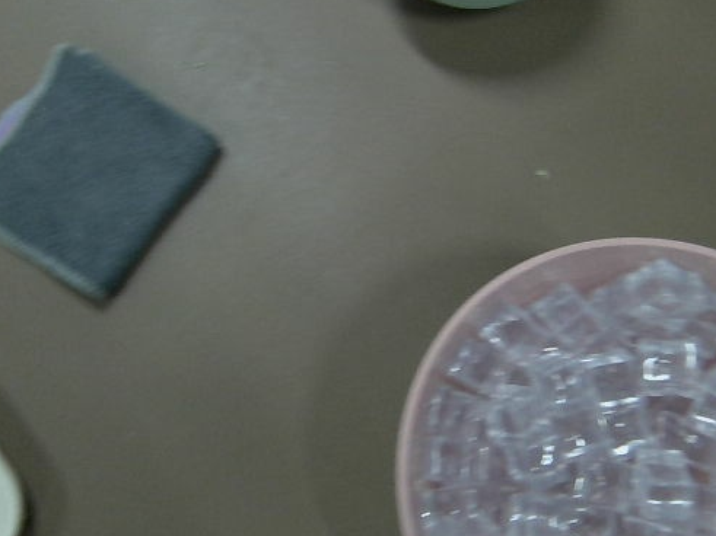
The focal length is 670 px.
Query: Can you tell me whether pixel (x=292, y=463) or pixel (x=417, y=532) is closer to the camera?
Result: pixel (x=417, y=532)
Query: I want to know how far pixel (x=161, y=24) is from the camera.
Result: 43.4 cm
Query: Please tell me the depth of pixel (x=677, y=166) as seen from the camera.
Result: 39.0 cm
